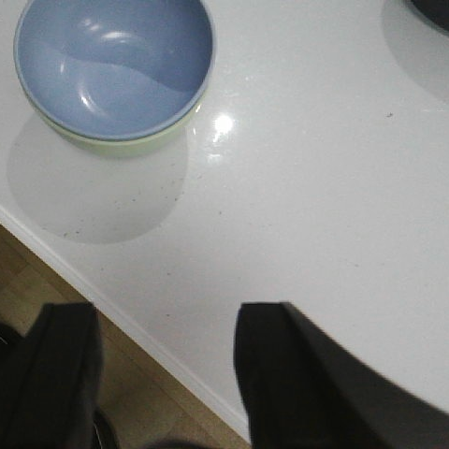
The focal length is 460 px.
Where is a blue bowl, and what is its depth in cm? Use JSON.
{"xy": [115, 70], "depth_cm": 36.6}
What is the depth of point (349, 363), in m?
0.083
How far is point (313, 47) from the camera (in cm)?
40.7
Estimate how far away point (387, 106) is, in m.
0.385
